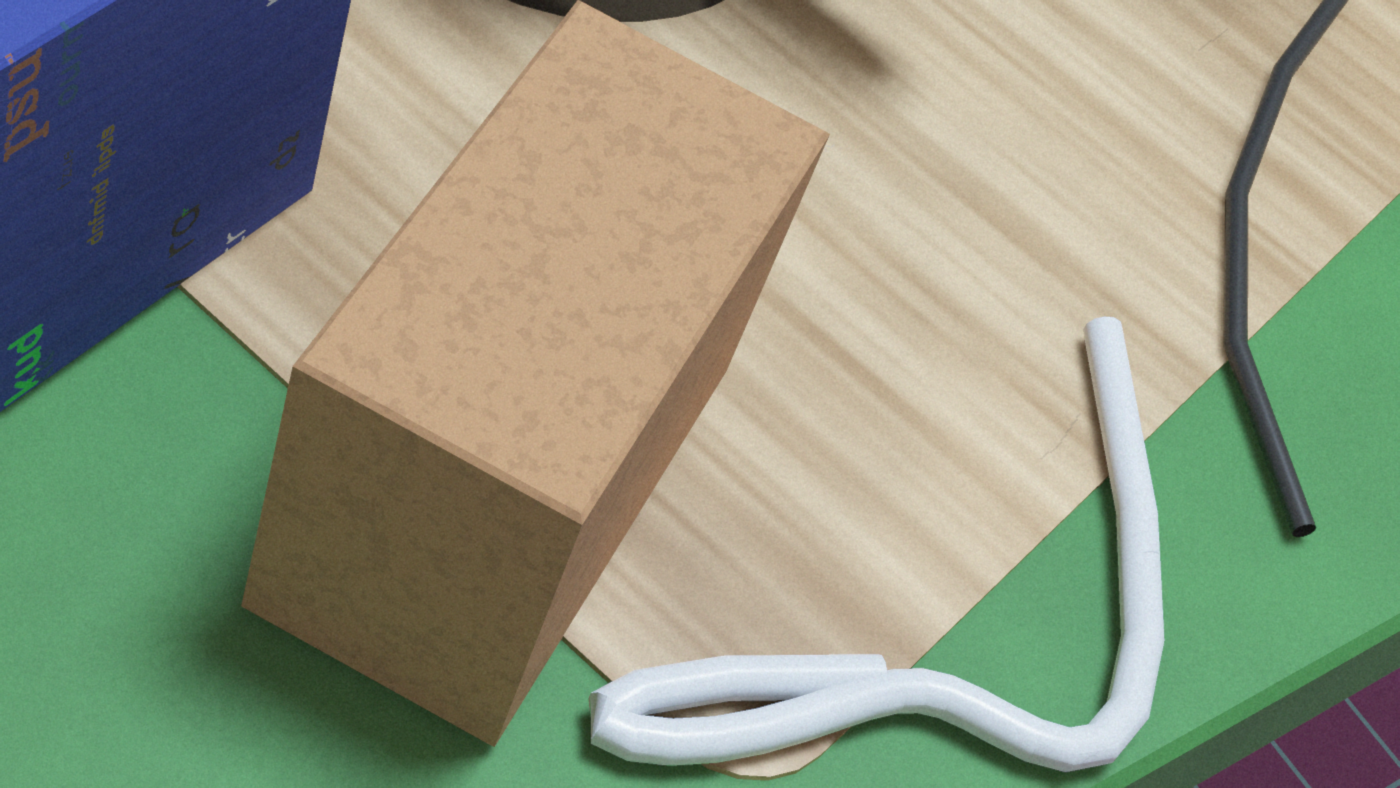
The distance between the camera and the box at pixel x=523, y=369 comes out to 312mm.
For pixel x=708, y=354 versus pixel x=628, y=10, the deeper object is pixel x=628, y=10.
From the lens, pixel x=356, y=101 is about 407mm away.
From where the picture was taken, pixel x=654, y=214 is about 332mm away.
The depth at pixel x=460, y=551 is 316mm.
